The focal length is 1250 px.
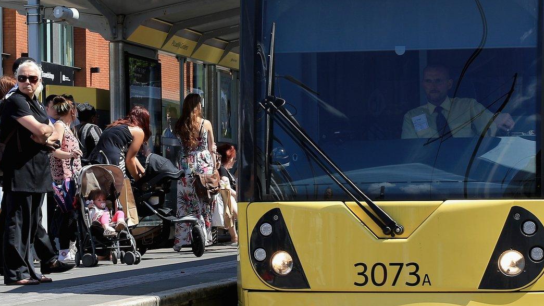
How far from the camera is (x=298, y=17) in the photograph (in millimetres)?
6973

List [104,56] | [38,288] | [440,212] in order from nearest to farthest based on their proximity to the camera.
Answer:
1. [440,212]
2. [38,288]
3. [104,56]

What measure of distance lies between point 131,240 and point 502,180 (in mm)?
5292

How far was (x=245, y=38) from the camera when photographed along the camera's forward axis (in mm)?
7029

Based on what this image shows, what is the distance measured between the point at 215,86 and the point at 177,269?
6167mm

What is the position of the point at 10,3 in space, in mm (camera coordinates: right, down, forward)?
(-3119, -1779, 14859)

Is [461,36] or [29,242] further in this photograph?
[29,242]

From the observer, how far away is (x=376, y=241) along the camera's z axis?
6.56 meters

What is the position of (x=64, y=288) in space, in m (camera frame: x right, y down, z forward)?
(-1.34, 0.87, 8.06)

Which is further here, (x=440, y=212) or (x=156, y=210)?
(x=156, y=210)

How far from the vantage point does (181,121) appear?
13.1 meters

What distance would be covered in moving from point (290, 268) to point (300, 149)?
2.16ft

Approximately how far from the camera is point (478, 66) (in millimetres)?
6756

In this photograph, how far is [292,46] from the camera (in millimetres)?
6960

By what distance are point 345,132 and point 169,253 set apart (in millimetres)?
6666

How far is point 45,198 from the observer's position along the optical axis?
394 inches

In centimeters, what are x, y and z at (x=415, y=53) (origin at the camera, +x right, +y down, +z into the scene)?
(79, -55, 685)

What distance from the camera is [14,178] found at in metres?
8.81

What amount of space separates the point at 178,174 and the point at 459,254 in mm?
6647

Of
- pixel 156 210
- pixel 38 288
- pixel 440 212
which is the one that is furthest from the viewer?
pixel 156 210

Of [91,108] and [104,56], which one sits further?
[104,56]

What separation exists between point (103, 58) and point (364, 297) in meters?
32.1

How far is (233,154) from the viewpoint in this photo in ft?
49.1
